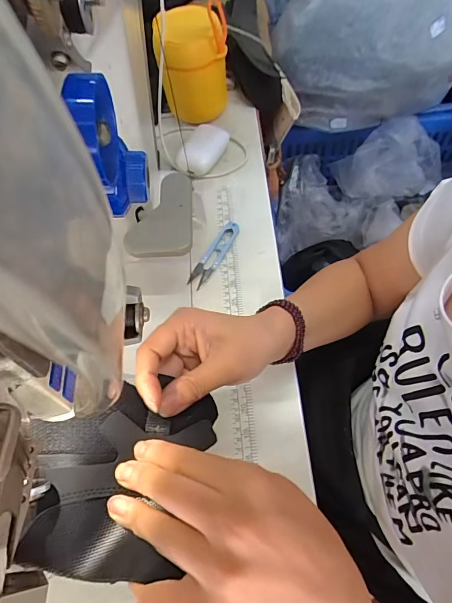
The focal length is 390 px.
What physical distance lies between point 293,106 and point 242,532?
60.1 centimetres

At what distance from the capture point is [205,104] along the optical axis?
565 millimetres

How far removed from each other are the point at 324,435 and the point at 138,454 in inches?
11.40

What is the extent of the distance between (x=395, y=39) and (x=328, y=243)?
0.37 metres

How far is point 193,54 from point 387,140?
43.6cm

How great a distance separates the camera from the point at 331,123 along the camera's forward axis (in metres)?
0.78

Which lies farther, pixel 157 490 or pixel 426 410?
pixel 426 410

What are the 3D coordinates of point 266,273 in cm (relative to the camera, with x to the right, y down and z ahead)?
(5.0, -3.5, 48.2)

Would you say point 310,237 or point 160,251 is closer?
point 160,251

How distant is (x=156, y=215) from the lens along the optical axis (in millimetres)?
418

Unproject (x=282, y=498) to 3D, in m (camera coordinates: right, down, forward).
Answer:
(0.028, 0.096, 0.189)

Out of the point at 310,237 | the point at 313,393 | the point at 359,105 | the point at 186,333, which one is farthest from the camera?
the point at 310,237

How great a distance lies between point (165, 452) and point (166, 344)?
0.217 feet

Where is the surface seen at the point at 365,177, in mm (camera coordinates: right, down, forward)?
(289, -256, 803)

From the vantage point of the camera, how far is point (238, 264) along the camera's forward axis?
490 mm

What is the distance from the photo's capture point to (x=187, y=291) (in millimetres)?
474

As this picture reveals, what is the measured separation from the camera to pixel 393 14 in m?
0.61

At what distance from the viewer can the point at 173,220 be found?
415mm

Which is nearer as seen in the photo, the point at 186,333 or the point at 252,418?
the point at 186,333

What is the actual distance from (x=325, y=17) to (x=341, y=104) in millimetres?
150

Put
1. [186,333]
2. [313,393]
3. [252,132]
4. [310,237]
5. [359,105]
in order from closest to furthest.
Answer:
[186,333], [313,393], [252,132], [359,105], [310,237]

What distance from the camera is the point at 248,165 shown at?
56.3 cm

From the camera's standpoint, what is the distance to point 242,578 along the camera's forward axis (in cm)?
16.4
